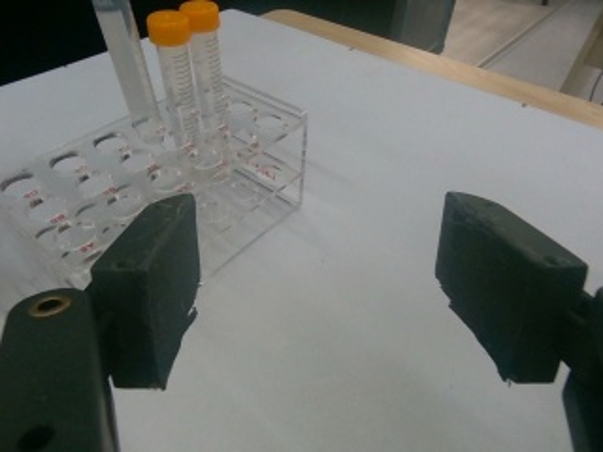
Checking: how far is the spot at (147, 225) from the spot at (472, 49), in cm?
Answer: about 254.0 centimetres
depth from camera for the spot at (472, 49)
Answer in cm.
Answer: about 223.6 centimetres
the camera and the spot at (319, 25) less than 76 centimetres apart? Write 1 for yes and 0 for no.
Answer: 1
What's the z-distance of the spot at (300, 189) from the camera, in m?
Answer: about 0.272 metres
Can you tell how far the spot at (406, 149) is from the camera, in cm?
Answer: about 34.1 centimetres
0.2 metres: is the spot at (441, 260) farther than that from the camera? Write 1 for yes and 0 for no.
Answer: 0
